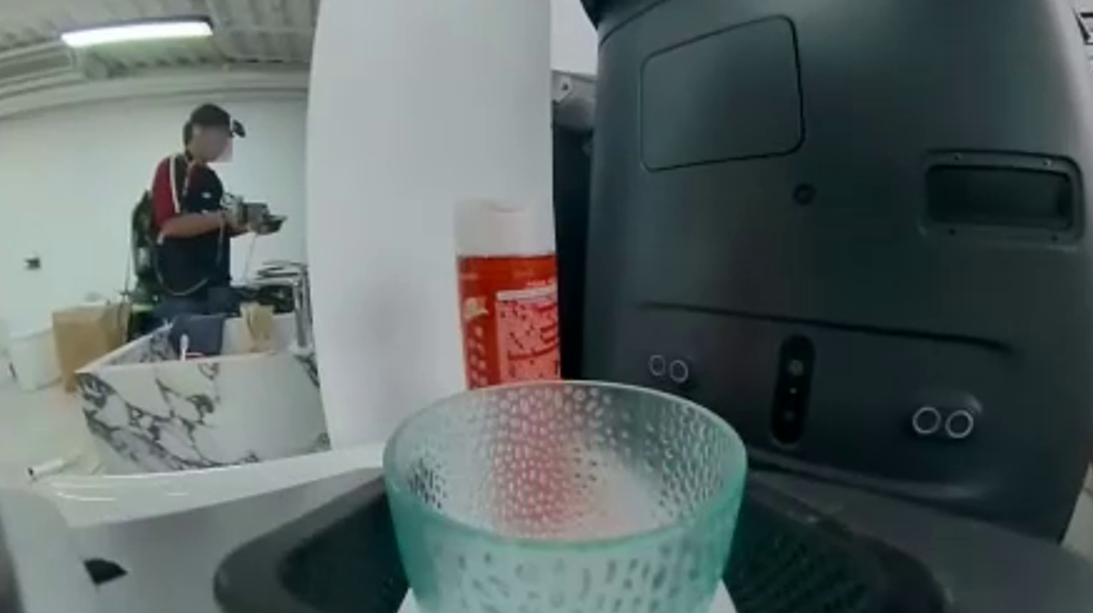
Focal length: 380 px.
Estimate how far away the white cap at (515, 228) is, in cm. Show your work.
True size ≈ 5.6 cm
Opposite edges: (453, 228), (554, 228)
Apparent size = 554 - 453 = 101 px
Depth = focal length · true size / apparent size = 380 · 5.6 / 101 = 21.1 cm
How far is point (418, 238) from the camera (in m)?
0.33
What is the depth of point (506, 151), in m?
0.37
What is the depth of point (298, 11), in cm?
213.8
